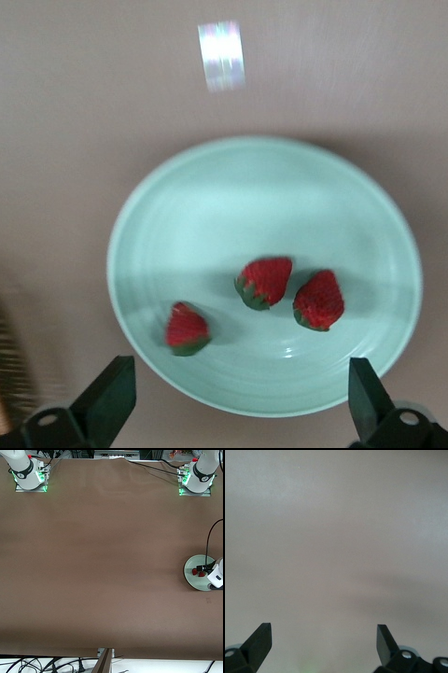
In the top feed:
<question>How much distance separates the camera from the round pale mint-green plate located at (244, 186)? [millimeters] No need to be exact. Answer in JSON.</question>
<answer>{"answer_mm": 225}</answer>
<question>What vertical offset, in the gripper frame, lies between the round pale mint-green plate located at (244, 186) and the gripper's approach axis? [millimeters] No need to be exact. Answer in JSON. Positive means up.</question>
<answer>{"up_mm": 83}</answer>
